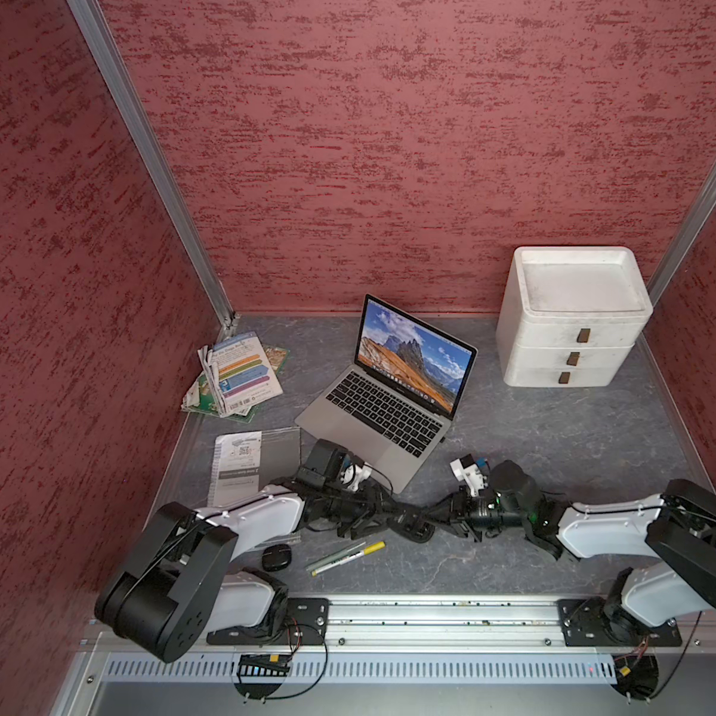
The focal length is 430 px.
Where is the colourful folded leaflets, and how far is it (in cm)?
(237, 374), 108.2 cm
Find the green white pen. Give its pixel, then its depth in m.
(348, 551), 0.819 m
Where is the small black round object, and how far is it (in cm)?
(281, 553), 81.1 cm
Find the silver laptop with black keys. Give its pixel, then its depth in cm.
(409, 379), 102.3 cm
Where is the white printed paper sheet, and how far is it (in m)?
(235, 475), 0.916 m
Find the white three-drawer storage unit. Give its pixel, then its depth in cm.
(566, 317), 89.6 cm
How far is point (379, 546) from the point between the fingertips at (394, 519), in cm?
5.6
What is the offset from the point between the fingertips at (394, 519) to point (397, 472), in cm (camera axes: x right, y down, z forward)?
0.1, -6.7, 8.5
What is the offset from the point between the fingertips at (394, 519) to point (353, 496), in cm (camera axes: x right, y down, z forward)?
-7.1, -6.4, -6.2
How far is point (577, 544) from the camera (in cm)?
61.5
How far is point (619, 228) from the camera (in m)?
1.056
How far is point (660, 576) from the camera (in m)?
0.567
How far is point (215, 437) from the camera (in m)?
0.964
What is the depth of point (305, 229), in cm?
105.3
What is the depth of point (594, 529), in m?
0.576
